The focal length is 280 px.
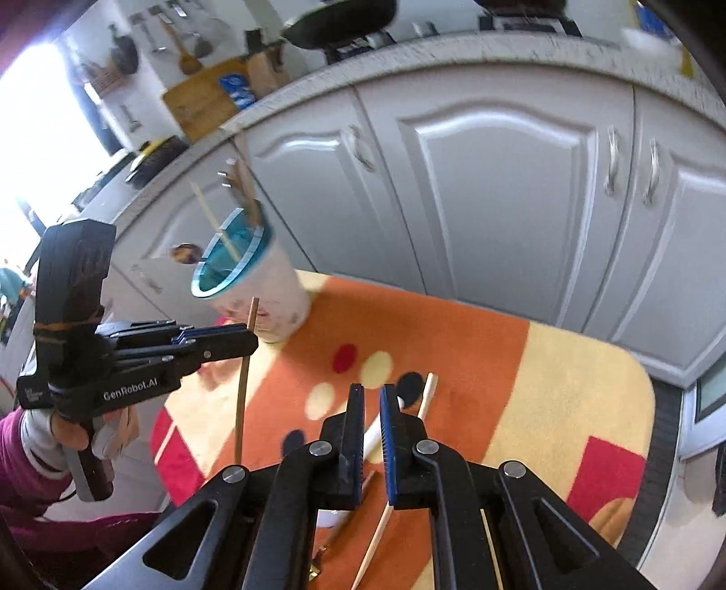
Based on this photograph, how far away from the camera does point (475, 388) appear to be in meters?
0.23

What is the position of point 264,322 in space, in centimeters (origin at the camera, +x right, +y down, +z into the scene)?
(-11.8, 0.1, 31.1)

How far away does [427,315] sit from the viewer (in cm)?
29.3

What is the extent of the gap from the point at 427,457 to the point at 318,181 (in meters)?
0.68

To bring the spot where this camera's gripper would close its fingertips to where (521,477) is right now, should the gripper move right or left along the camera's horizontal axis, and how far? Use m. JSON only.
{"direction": "right", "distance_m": 0.041}

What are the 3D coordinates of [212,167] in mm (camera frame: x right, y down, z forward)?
(-418, -422, 595)

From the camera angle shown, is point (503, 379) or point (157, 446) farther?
point (157, 446)

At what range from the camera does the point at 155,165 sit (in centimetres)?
64.7

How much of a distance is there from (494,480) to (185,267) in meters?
0.80

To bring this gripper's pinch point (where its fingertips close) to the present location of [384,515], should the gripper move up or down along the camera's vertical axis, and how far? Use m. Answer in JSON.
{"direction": "down", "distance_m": 0.122}

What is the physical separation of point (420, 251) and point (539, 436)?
1.774ft

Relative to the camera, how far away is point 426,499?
0.07 meters

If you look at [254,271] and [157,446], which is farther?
[157,446]

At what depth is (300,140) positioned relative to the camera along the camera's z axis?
1.711 feet

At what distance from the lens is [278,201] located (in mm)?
770

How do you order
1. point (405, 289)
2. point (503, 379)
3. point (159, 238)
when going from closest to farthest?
point (503, 379), point (159, 238), point (405, 289)

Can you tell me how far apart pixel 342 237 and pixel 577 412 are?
71.6 cm

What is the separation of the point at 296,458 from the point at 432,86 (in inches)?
18.33

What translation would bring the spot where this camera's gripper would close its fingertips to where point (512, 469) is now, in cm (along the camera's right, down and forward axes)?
(4.0, 0.5, -6.6)

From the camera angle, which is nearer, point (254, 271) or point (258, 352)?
point (254, 271)

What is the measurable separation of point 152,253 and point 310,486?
74.2 cm

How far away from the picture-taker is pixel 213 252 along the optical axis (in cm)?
31.9

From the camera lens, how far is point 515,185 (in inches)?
14.73

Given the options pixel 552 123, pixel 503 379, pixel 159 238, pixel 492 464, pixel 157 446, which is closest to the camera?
pixel 492 464

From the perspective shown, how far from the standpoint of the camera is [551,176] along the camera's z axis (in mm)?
318

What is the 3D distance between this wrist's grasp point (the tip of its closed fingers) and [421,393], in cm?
13.0

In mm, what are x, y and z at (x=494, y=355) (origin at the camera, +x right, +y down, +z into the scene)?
(120, 31, 240)
